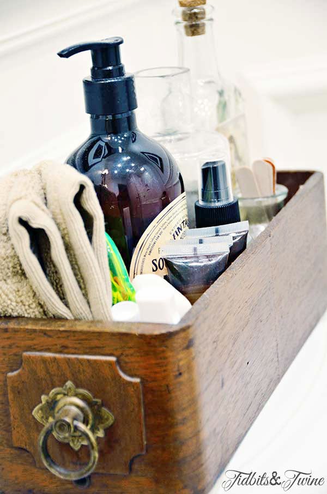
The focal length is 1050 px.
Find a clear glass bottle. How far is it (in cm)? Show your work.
Location: (211, 82)
Opposite edges: (185, 8), (234, 185)
Size in the image = √((234 - 185)² + (185 - 8)²) = 184 px
Physical size ≈ 15.4 cm
Depth = focal length · physical size / size in the image = 1050 · 15.4 / 184 = 87.9 cm
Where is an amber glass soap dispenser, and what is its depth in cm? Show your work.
Location: (125, 158)
Opposite edges: (94, 42), (149, 271)
Size in the image = √((149 - 94)² + (271 - 42)²) = 236 px
Physical size ≈ 15.7 cm
Depth = focal length · physical size / size in the image = 1050 · 15.7 / 236 = 69.9 cm
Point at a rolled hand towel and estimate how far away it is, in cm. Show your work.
Location: (79, 231)
Opposite edges: (58, 163), (108, 319)
Size in the image = √((108 - 58)² + (319 - 163)²) = 164 px
Physical size ≈ 9.8 cm
Depth = focal length · physical size / size in the image = 1050 · 9.8 / 164 = 62.7 cm
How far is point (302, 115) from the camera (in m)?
1.176
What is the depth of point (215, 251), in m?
0.697
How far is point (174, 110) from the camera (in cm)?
81.3
